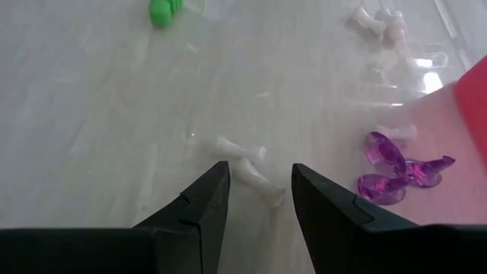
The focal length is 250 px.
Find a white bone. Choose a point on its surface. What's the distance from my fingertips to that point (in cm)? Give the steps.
Where the fingertips would meet: at (266, 177), depth ≈ 10.9 cm
White bone: at (244, 171), depth ≈ 11.2 cm
Ahead = object depth - fingertip depth = 11.2 - 10.9 = 0.3 cm
Right of the fingertips ≈ -1.0 cm
Down from the fingertips ≈ -0.2 cm
Total distance = √(ahead² + right² + down²) = √(0.3² + (-1.0)² + (-0.2)²) = 1.1 cm
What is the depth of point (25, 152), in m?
0.101
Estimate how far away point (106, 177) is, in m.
0.102
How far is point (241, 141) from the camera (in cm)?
11.8
